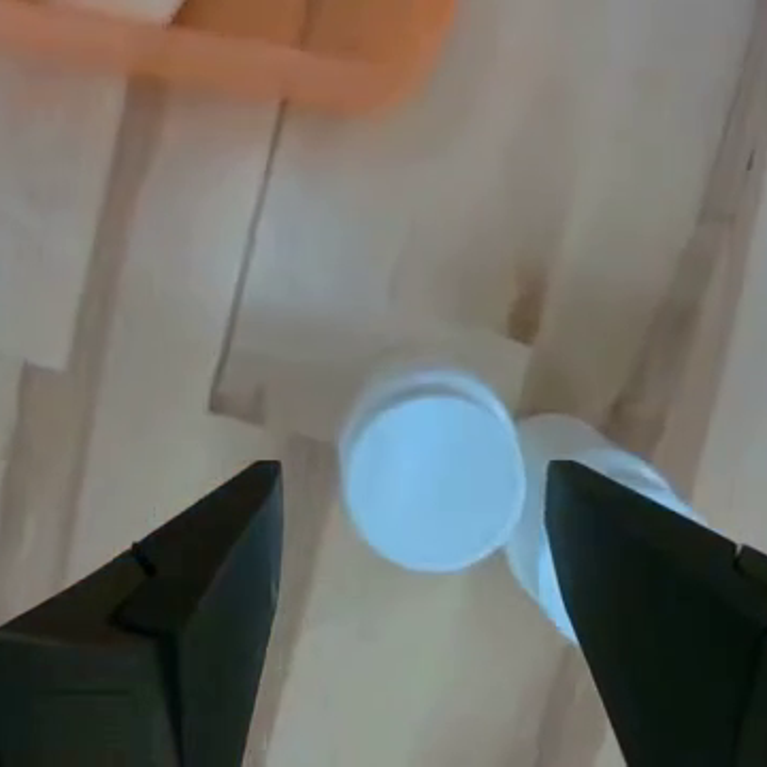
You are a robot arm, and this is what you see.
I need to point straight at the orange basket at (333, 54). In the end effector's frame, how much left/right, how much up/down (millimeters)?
Left: 20 millimeters, then up: 74 millimeters.
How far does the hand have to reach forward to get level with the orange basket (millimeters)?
Approximately 119 millimeters.
